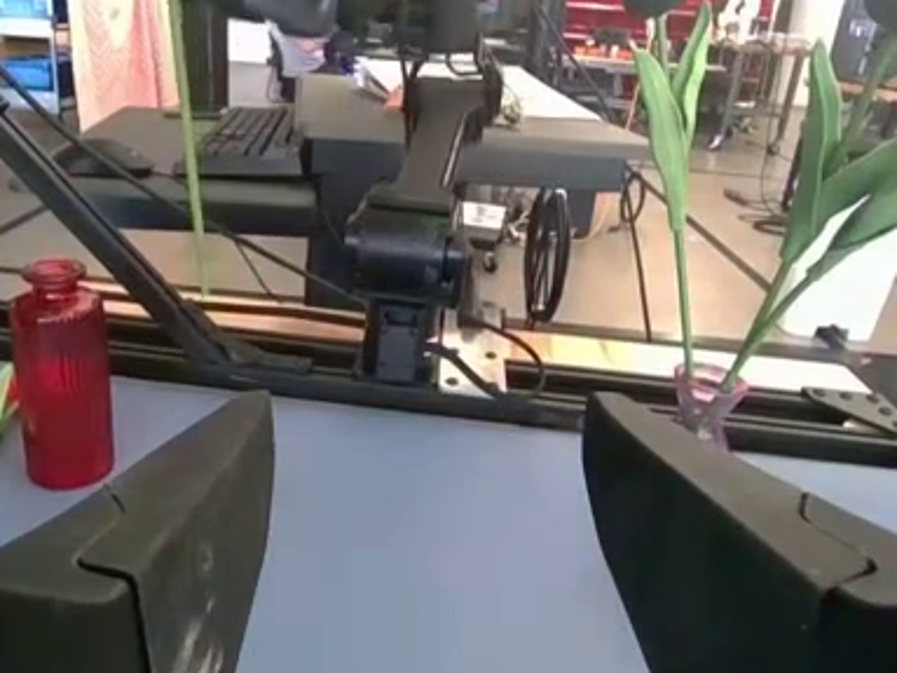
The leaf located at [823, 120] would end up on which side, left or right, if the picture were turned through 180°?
Left
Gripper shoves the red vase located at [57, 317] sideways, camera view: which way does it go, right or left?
Left
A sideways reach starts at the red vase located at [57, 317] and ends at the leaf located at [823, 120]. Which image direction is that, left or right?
Right
